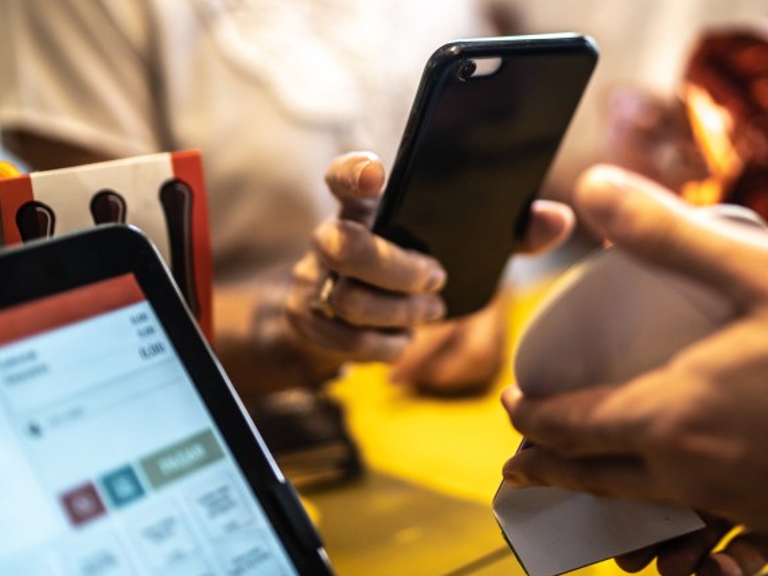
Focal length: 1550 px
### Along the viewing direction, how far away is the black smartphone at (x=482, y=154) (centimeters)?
71.8

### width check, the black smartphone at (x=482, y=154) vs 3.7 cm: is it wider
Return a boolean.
true

